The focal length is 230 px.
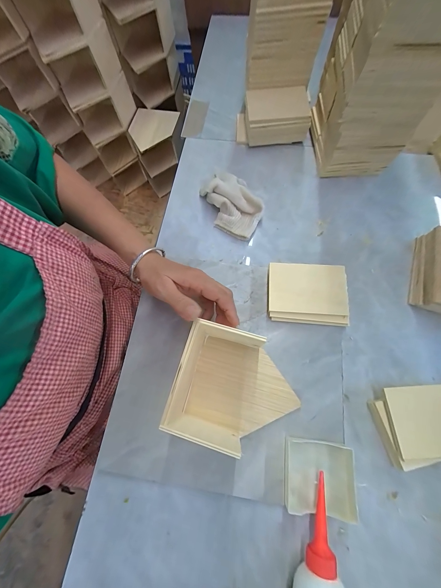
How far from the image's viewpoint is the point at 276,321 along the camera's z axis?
0.331 meters

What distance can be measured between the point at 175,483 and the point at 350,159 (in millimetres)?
548

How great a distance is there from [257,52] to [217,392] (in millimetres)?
542

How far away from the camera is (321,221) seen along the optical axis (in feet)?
1.283

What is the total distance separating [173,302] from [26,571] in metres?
1.251

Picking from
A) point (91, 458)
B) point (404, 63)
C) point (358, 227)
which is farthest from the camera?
point (358, 227)

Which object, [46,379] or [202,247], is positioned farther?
[202,247]

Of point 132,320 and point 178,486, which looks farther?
point 132,320

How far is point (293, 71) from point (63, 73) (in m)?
0.503

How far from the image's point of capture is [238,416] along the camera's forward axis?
0.954ft

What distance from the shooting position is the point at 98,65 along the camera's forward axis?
1.552 ft

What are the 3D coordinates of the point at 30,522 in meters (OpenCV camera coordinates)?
(-0.694, 0.833, 0.828)

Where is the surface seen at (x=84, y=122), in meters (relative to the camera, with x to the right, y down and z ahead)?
(-0.352, -0.445, 0.589)

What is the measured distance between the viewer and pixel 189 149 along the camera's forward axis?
1.494 ft

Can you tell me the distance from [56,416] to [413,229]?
549mm

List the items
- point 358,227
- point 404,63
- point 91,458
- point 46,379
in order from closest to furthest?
point 46,379, point 404,63, point 91,458, point 358,227

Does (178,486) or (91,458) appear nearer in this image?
(178,486)

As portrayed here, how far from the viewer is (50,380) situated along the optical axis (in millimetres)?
200

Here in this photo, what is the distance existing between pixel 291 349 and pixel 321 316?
0.062 m

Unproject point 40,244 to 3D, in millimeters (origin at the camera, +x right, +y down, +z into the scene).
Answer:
(-162, -44, 205)

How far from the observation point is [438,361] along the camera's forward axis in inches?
12.39

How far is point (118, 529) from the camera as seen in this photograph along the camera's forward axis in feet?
0.893

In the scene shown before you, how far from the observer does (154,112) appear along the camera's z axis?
1.999ft
